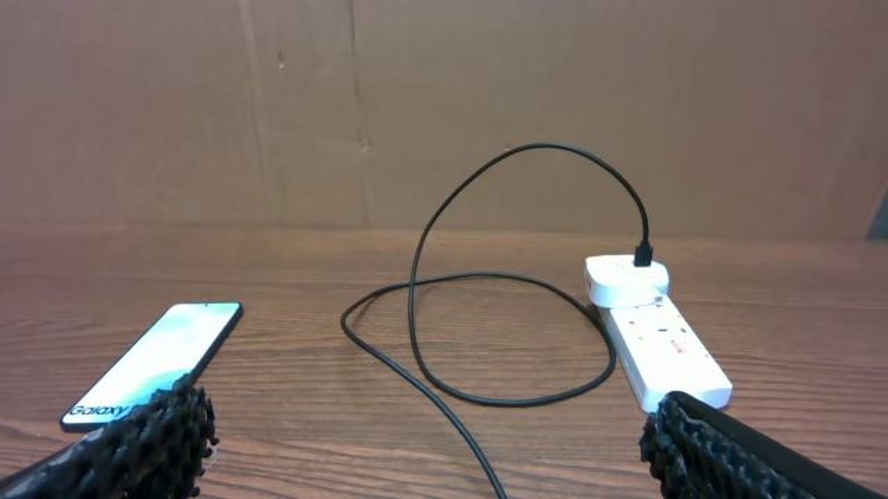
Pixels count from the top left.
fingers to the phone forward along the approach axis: 24.0 cm.
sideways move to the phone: 23.4 cm to the left.
